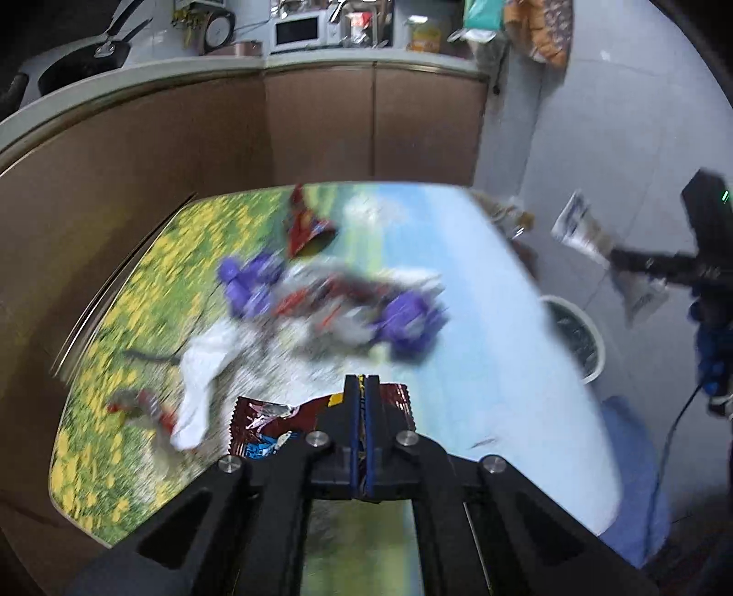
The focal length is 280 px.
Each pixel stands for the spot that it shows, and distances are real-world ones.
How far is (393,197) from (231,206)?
0.971 feet

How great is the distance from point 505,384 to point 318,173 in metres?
1.190

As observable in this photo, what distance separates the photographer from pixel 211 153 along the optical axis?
0.645 metres

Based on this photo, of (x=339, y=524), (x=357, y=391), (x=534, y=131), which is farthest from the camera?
(x=534, y=131)

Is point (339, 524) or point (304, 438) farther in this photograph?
point (339, 524)

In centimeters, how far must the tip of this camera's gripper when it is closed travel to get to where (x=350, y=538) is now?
11.9

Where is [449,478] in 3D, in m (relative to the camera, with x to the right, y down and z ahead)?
(0.023, 0.045, 0.063)

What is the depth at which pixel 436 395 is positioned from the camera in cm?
21.8

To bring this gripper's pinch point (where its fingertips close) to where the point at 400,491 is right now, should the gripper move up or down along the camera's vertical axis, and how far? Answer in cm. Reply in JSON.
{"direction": "down", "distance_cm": 1.8}

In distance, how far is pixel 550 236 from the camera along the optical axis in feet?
2.441

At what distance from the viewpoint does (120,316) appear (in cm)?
27.4

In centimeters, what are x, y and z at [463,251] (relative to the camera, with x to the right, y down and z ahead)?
(13.5, -7.6, 35.6)

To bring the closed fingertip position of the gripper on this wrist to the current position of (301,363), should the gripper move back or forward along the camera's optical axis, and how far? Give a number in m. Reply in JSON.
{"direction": "forward", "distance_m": 0.108}

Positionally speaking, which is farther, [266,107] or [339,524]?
[266,107]

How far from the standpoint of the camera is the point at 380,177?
114.7 centimetres

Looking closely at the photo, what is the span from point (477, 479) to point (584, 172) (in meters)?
0.852

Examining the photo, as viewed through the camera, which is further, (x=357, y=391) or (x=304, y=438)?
(x=357, y=391)

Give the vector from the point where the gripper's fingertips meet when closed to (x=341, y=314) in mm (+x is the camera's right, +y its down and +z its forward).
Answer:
(-17, -30, 95)

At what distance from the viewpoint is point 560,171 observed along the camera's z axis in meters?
0.643

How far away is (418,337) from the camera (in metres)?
0.225

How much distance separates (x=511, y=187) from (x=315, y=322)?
42.48 inches

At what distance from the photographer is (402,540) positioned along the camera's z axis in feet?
0.457

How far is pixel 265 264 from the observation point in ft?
0.825

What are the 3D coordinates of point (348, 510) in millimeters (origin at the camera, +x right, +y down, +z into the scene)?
(-10, 137, 155)

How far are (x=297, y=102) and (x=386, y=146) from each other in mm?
425

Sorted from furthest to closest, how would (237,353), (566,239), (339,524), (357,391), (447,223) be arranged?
(447,223), (237,353), (566,239), (339,524), (357,391)

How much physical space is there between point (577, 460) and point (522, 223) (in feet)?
2.386
